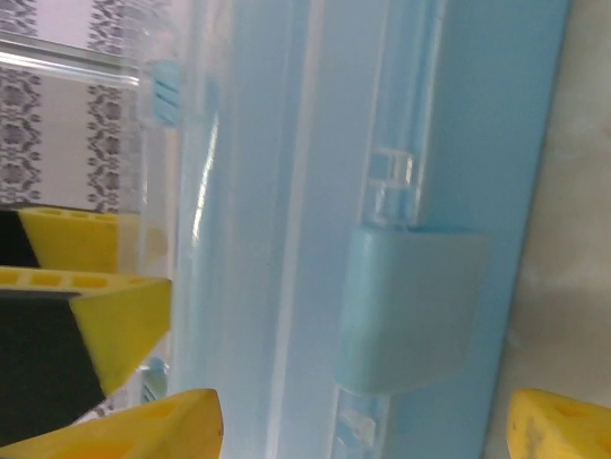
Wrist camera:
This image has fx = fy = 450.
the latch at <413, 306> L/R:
Right
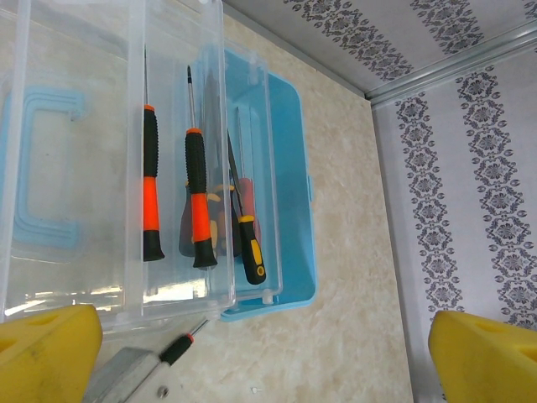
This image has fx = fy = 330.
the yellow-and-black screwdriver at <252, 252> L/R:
Left
